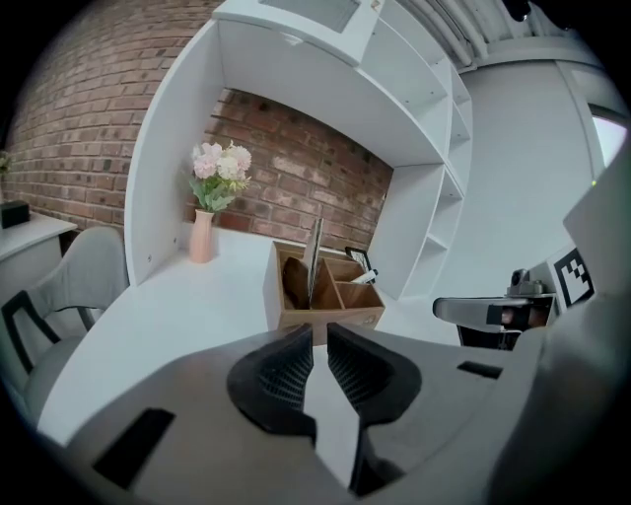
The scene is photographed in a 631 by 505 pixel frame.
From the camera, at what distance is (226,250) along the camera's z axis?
41.4 centimetres

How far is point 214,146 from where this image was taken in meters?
0.234

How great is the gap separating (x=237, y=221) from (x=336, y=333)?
1.675 feet

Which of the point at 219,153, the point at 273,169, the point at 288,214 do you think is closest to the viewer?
the point at 219,153

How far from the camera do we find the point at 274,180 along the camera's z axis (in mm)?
486

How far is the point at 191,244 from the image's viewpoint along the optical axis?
31.1 cm

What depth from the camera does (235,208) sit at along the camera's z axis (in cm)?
46.4

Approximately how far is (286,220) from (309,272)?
0.389m

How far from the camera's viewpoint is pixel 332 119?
1.258 feet

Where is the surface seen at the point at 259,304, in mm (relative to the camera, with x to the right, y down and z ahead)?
(-112, 104, 273)

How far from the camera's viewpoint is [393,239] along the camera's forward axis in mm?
540

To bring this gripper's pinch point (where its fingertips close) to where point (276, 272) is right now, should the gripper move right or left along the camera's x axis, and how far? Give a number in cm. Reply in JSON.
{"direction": "left", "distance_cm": 6.8}

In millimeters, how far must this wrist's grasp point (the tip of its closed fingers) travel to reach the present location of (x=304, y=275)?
109

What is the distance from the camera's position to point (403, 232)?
504mm

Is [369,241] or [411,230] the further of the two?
[369,241]

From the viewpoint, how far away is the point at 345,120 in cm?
37.2

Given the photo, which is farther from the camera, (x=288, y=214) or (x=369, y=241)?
(x=369, y=241)

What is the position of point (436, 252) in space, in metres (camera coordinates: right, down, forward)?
(0.569, 0.002, 0.601)

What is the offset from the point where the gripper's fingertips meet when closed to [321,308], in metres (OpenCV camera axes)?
(0.001, 0.049, 0.149)

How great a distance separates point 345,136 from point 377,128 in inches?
7.76

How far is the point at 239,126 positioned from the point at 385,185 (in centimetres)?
68.7

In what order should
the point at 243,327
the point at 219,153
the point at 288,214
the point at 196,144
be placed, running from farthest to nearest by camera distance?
the point at 288,214, the point at 196,144, the point at 219,153, the point at 243,327

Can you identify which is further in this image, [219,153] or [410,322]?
[410,322]

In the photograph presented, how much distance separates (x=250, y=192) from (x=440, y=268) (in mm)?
857

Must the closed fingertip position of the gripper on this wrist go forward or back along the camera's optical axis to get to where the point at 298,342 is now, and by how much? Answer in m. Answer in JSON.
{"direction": "back", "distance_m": 0.022}

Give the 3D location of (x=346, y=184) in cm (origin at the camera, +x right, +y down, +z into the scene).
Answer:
(12.6, -28.4, 59.8)

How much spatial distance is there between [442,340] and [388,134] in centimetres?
63.0
